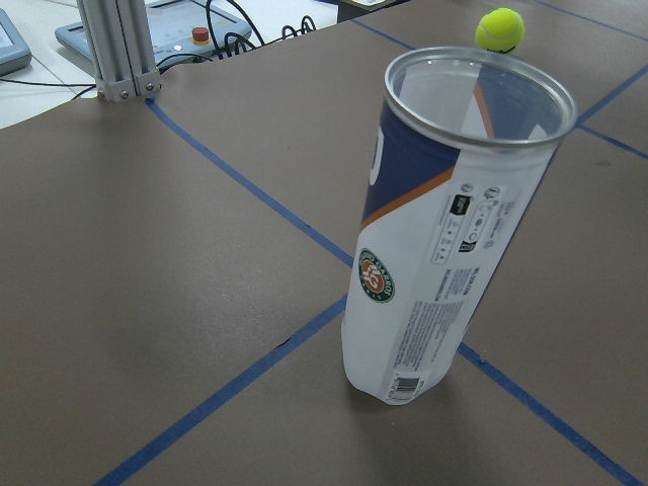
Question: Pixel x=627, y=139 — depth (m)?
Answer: 0.584m

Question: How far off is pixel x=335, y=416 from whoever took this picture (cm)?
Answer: 30.8cm

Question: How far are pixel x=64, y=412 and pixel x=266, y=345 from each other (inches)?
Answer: 5.3in

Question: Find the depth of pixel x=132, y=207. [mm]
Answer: 431mm

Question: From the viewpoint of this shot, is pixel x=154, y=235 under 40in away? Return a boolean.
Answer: True

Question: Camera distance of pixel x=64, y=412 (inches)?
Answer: 11.7in

